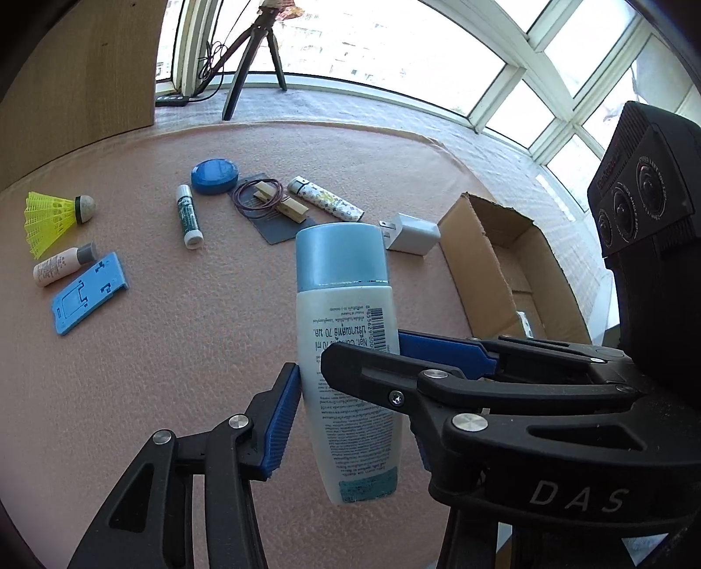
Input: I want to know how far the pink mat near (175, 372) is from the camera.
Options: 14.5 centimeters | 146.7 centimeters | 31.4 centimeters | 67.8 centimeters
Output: 14.5 centimeters
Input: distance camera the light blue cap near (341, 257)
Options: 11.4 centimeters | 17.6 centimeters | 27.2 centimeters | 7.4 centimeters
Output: 11.4 centimeters
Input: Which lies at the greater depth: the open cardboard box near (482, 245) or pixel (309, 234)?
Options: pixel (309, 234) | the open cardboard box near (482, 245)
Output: the open cardboard box near (482, 245)
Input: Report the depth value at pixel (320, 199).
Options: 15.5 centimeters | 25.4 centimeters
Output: 25.4 centimeters
